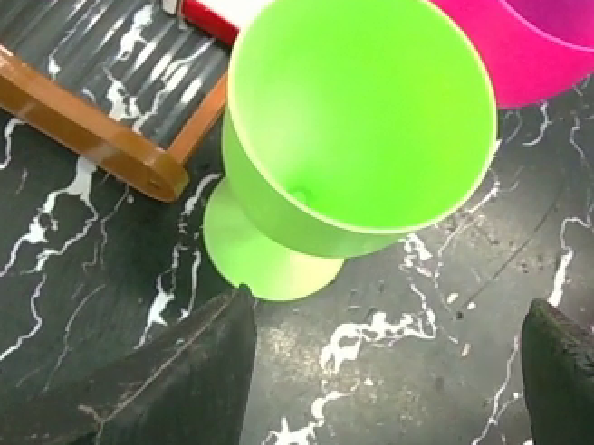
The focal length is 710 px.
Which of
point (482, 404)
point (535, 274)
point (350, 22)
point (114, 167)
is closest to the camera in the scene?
point (350, 22)

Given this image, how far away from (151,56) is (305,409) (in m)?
0.194

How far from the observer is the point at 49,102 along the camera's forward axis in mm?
318

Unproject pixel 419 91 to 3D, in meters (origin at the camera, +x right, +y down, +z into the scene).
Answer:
(0.043, -0.046, 0.244)

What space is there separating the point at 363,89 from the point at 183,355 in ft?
0.563

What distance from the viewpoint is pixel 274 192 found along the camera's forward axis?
20.2 centimetres

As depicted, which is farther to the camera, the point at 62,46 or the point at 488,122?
the point at 62,46

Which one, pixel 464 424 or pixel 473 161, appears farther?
pixel 464 424

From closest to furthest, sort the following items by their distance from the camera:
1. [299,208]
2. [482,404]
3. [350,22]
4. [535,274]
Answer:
[299,208] → [350,22] → [482,404] → [535,274]

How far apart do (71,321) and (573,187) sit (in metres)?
0.283

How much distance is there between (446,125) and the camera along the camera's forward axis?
0.778 ft

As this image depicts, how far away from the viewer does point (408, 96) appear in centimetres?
24.9

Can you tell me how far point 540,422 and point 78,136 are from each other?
0.264 m

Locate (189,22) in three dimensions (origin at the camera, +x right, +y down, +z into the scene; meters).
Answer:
(-0.055, -0.105, 0.384)

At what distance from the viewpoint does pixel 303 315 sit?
35.9 cm

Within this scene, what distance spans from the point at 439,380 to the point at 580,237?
0.123 m

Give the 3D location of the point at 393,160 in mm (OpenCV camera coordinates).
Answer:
(37, -24, 269)

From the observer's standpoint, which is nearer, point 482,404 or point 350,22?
point 350,22

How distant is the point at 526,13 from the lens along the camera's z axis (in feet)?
1.010

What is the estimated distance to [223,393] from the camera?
0.127 metres

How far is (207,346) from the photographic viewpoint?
11.6 cm

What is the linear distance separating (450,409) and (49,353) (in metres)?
0.194

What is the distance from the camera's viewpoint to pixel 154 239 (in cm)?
35.5
